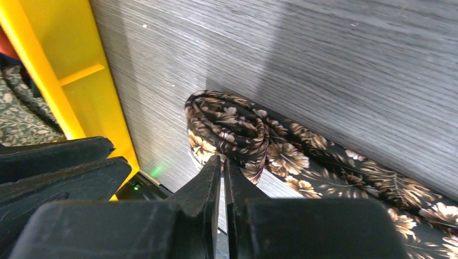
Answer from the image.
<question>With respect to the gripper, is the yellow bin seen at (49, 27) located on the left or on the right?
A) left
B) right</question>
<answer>A</answer>
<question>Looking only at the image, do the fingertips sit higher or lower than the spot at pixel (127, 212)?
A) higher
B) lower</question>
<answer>A</answer>
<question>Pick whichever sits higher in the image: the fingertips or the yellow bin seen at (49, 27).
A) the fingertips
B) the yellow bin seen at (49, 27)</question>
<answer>B</answer>
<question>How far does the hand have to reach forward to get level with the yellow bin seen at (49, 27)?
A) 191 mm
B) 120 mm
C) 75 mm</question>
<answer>C</answer>
